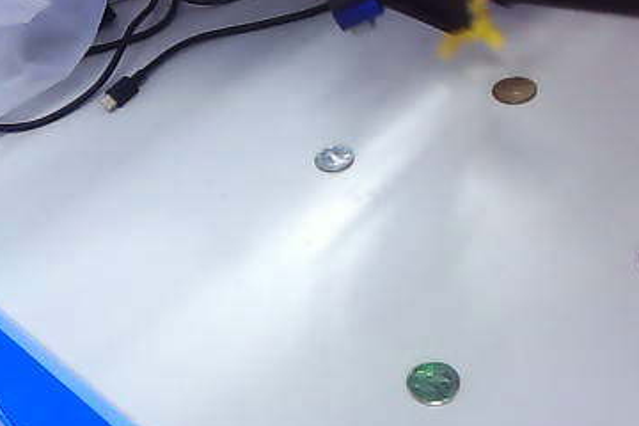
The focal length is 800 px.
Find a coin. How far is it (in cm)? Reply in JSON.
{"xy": [513, 89], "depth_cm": 39.6}
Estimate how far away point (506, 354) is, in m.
0.297
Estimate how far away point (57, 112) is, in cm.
46.6
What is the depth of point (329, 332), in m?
0.322
